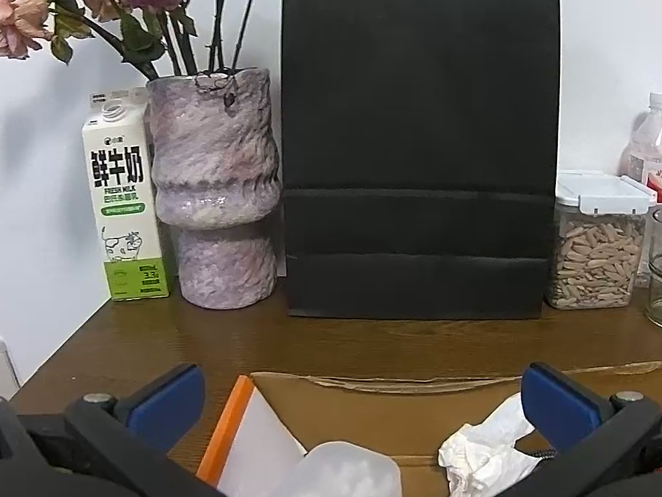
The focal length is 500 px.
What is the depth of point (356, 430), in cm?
29.1
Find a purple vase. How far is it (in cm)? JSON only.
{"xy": [209, 123], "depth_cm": 42.9}
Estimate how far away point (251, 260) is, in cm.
50.4
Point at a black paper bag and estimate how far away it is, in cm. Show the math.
Position in the image: (421, 87)
Opposite edges: (282, 114), (558, 114)
Span in the image = 558 - 282 = 276 px
Physical span ≈ 24.8 cm
Distance from the camera = focal length × physical span / span in the image = 500 × 24.8 / 276 = 44.9 cm
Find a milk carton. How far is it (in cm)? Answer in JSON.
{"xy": [113, 133], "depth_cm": 46.4}
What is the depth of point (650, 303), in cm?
45.7
